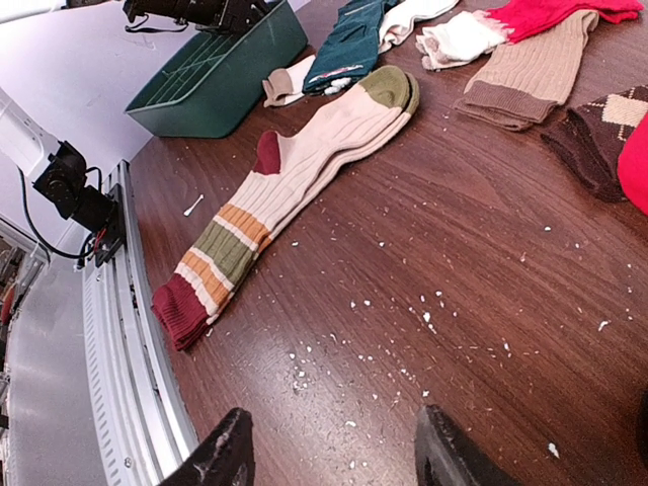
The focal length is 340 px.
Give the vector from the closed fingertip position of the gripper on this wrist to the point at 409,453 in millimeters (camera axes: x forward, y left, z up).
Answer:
(62, -41, -57)

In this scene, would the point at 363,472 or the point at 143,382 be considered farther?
the point at 143,382

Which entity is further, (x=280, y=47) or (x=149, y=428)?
(x=280, y=47)

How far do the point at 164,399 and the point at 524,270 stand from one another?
0.29m

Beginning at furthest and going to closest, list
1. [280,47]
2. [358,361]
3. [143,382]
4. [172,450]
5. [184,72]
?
1. [184,72]
2. [280,47]
3. [143,382]
4. [172,450]
5. [358,361]

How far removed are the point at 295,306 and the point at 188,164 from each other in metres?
0.30

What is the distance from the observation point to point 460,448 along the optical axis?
2.57 inches

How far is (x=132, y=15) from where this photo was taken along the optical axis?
0.30m

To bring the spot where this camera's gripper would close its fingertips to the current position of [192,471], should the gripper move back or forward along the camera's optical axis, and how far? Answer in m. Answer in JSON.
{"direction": "back", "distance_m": 0.033}

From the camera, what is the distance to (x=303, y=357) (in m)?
0.21

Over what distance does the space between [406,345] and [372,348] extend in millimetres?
21

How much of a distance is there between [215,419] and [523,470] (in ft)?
0.67

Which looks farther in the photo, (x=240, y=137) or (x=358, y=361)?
(x=240, y=137)

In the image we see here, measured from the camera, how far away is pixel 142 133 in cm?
62.8

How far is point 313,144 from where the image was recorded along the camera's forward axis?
0.31 m

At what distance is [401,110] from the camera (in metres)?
0.27

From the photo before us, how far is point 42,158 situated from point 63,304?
9.78 inches

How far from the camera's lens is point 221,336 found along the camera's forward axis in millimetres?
256

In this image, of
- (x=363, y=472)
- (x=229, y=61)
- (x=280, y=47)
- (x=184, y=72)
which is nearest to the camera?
(x=363, y=472)

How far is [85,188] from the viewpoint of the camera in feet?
1.42

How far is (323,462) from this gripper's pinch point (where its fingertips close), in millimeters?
109

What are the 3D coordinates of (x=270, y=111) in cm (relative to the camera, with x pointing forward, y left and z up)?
(40.1, 7.1, 15.9)

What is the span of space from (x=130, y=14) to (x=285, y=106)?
233mm

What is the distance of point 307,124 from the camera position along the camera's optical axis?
1.141 feet

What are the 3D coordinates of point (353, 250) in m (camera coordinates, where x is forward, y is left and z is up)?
(0.239, -0.017, -0.007)

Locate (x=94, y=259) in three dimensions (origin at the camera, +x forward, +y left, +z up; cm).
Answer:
(45.6, 36.9, -3.0)

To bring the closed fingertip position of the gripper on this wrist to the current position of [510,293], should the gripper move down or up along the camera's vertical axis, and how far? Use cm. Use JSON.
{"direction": "up", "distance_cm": 2.5}
